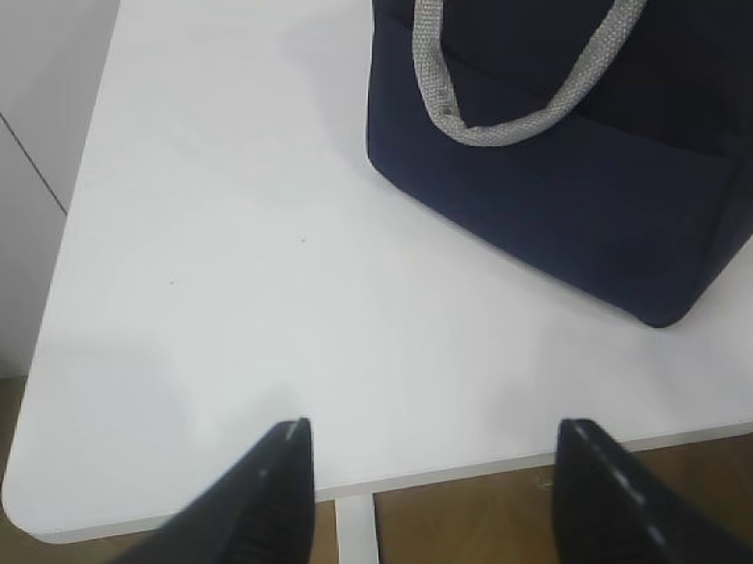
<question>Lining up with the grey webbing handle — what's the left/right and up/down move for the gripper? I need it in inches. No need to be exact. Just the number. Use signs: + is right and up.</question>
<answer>(3, 3)</answer>
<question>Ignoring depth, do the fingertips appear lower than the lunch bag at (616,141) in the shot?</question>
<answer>yes</answer>
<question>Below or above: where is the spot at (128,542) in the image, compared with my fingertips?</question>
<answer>below</answer>
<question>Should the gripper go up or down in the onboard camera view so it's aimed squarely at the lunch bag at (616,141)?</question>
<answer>up</answer>
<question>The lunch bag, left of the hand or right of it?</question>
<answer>right</answer>
